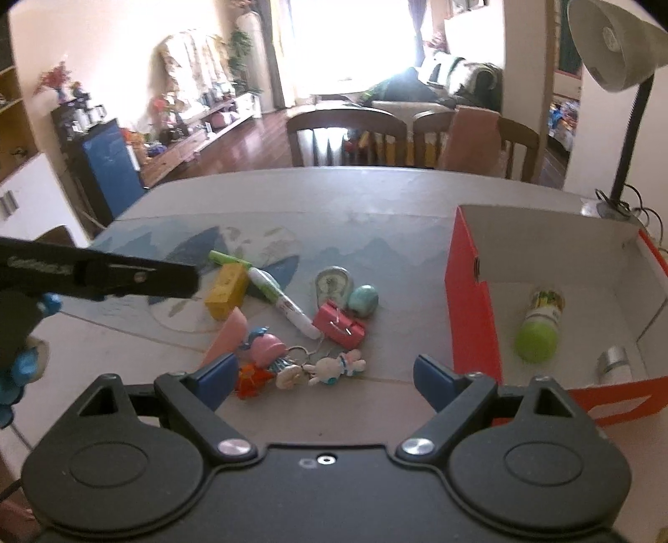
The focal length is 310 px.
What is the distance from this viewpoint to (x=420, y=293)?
0.36 meters

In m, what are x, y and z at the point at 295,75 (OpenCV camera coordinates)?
(-0.508, -3.223, 3.970)

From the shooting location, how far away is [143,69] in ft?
7.16

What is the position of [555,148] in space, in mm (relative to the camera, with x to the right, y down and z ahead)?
(2478, -1502, 2486)

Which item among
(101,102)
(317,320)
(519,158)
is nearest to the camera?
(317,320)

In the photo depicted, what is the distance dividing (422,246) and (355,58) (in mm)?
4562

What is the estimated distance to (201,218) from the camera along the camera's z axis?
558 mm

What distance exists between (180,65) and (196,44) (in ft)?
1.52

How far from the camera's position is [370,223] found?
1.554 feet

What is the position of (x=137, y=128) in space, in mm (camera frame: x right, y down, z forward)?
(-1873, -1541, 2350)

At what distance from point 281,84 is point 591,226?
4.86m

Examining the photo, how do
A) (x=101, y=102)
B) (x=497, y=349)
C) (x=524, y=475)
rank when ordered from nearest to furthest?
(x=524, y=475), (x=497, y=349), (x=101, y=102)

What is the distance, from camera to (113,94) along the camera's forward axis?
194.3 cm

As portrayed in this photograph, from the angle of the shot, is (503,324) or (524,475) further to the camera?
(503,324)

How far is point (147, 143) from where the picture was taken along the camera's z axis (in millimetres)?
2420

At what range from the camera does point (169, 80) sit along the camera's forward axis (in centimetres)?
250.9

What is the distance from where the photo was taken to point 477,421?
0.230 ft

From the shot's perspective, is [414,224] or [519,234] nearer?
[519,234]

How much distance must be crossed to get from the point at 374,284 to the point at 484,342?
0.20 metres

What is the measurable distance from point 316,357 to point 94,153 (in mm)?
2429

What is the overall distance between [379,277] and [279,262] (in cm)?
14.0

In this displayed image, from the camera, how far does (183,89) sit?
2688mm

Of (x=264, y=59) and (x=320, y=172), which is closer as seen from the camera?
(x=320, y=172)
